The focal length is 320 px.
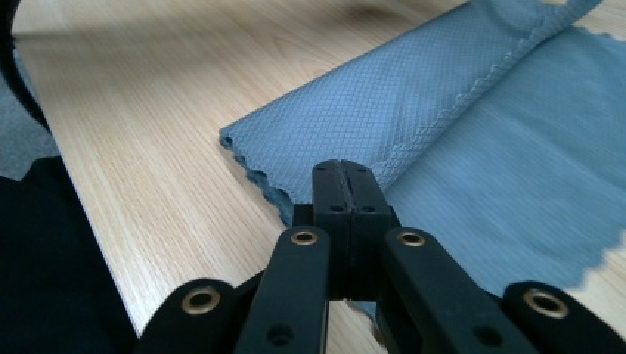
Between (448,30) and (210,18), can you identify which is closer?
(448,30)

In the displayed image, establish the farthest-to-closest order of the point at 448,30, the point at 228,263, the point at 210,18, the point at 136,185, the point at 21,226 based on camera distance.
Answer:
the point at 210,18, the point at 448,30, the point at 21,226, the point at 136,185, the point at 228,263

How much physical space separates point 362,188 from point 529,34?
19.5 centimetres

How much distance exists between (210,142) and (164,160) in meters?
0.023

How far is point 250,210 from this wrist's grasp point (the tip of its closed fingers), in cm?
4.4

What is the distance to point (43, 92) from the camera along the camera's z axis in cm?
18.5

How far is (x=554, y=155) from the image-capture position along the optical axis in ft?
0.505

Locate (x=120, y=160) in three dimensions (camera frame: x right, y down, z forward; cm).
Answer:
(-9.3, -0.8, 15.4)

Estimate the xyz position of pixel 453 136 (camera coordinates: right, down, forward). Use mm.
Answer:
(72, -21, 164)

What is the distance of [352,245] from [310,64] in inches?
5.75

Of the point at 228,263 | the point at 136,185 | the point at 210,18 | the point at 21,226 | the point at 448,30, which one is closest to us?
the point at 228,263

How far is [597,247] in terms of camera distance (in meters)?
0.124

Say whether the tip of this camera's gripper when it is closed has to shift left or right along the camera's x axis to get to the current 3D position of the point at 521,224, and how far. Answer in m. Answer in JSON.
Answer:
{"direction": "right", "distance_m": 0.078}

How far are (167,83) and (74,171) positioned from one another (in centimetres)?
7.0

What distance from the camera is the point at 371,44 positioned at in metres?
0.206

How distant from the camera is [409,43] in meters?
0.192

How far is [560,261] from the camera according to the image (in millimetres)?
122

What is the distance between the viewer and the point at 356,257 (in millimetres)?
78

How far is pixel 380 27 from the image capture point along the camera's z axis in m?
0.219

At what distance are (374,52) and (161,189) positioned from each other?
13.6cm

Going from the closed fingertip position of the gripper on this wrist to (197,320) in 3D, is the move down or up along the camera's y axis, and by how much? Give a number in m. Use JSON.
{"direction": "down", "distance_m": 0.018}

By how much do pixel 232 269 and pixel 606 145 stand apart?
0.184m

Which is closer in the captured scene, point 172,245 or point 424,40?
point 172,245

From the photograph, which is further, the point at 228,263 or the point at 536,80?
the point at 536,80

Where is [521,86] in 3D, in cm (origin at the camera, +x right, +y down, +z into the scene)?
(12.3, -5.3, 18.7)

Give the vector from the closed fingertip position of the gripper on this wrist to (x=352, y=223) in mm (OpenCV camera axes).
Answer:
(1, 5, -35)

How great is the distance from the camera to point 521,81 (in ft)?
0.620
